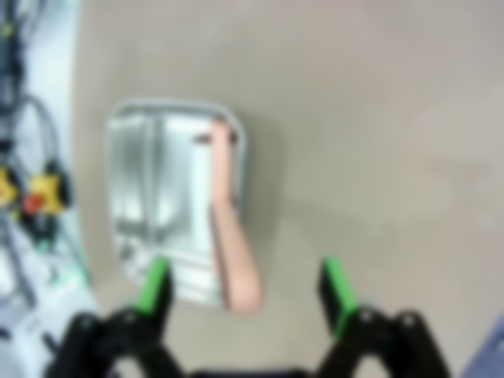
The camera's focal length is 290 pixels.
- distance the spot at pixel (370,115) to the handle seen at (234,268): 18.0 cm.
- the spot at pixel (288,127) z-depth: 24.8 cm.
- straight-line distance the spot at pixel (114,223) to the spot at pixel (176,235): 7.6 cm.
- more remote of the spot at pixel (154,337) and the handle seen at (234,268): The handle seen at (234,268).
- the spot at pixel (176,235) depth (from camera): 31.2 cm.
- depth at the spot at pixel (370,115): 22.7 cm.
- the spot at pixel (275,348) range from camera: 33.3 cm.
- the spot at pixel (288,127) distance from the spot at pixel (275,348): 27.2 cm.
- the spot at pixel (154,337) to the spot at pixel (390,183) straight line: 23.1 cm.
